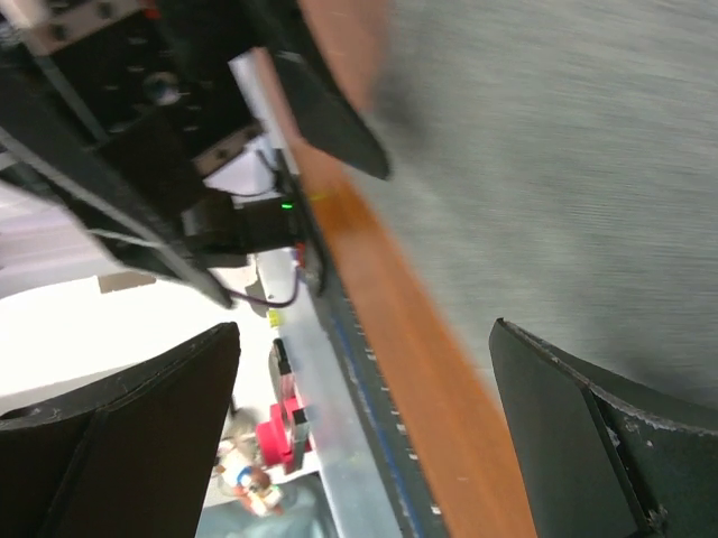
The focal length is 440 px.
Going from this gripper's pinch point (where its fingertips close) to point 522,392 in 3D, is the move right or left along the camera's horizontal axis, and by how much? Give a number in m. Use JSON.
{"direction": "right", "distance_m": 0.044}

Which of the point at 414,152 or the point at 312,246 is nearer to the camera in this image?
the point at 414,152

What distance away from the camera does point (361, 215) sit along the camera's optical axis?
349mm

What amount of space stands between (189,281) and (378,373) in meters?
0.239

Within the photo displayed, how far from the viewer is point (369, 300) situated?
0.379 m

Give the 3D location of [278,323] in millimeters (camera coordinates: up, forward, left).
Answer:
(-102, 953, 192)

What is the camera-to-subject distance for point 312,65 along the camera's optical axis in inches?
7.97

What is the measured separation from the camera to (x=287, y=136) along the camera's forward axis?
1.744ft

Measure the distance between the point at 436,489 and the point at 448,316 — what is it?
0.552ft

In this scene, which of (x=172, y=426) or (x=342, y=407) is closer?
(x=172, y=426)

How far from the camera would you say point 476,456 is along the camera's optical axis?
260 millimetres

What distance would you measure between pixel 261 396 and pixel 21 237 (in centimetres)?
214.7

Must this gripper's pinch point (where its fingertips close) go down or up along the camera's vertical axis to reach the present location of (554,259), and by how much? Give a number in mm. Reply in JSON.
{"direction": "up", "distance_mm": 24}

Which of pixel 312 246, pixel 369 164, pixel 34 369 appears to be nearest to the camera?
pixel 369 164

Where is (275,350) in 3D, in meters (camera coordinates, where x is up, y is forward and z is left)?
(-0.162, 0.961, 0.201)

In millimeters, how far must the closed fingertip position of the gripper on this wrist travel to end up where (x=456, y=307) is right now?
87

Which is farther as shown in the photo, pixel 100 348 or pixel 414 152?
pixel 100 348

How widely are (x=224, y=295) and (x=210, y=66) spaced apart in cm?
11.2

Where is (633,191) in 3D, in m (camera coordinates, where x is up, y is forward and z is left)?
(0.024, 0.124, -0.075)

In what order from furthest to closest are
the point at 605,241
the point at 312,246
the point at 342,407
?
1. the point at 342,407
2. the point at 312,246
3. the point at 605,241

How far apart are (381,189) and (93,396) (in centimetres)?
22.7

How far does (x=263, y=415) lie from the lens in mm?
2380

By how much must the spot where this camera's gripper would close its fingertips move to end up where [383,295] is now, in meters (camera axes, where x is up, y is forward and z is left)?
(0.003, 0.196, -0.013)

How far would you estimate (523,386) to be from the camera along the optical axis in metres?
0.121

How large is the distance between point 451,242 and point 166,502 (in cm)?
16.1

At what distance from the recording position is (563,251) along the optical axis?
0.151 meters

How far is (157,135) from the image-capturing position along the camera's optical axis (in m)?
0.201
